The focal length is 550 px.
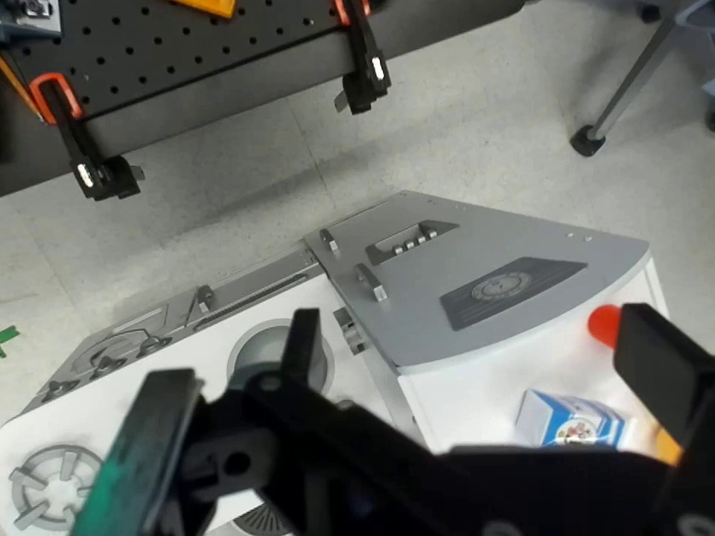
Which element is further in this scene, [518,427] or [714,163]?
[714,163]

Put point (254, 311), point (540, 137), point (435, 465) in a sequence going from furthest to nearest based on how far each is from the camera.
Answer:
point (540, 137) > point (254, 311) > point (435, 465)

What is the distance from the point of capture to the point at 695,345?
128 mm

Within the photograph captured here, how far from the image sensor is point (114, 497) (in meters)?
0.085

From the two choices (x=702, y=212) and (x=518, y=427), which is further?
(x=702, y=212)

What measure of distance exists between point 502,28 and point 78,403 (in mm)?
1122

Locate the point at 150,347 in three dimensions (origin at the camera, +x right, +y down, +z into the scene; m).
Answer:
(-0.315, 0.121, 0.844)

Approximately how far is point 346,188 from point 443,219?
45.7cm

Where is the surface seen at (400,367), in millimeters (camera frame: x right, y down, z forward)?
(36, 84, 460)

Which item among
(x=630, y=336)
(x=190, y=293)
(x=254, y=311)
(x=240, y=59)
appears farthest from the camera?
(x=190, y=293)

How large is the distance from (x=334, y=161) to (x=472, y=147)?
32.6 cm

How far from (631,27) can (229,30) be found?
1.150 metres

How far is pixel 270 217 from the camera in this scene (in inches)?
48.51

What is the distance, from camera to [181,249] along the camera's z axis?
1211 mm

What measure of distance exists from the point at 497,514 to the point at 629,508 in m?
0.026

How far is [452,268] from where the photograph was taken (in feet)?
1.991

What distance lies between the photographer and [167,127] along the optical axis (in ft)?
1.613

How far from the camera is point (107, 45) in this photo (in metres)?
0.461

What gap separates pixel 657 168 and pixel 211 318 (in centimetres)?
113.8

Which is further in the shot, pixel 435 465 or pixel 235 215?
pixel 235 215

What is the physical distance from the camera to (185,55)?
1.552 ft

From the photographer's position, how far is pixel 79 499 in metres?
0.801

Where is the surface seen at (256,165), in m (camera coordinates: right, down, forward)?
(-0.221, -0.225, 1.208)
